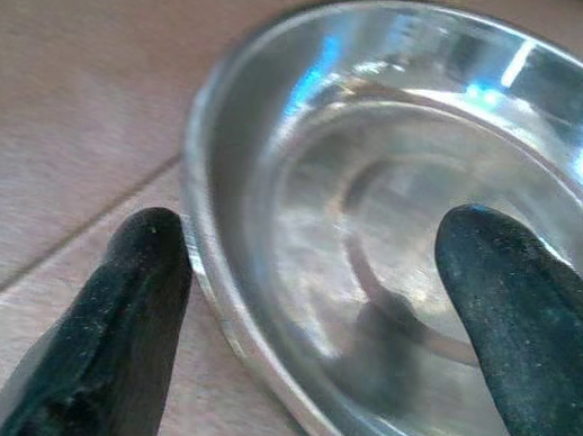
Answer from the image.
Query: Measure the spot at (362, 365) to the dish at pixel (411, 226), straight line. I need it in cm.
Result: around 5.4 centimeters
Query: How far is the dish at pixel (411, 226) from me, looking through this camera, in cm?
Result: around 15.2 centimeters
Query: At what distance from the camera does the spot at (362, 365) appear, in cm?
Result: around 11.7 centimeters
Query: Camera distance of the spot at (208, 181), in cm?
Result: around 9.7 centimeters
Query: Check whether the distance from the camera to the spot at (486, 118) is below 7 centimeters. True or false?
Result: false
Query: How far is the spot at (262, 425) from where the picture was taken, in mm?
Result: around 102 millimeters
